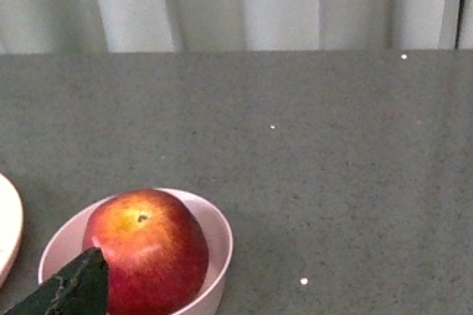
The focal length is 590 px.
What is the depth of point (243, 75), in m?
0.69
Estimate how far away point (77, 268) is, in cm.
9.1
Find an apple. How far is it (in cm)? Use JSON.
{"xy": [149, 237], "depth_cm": 34.6}
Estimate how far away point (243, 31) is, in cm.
74.0
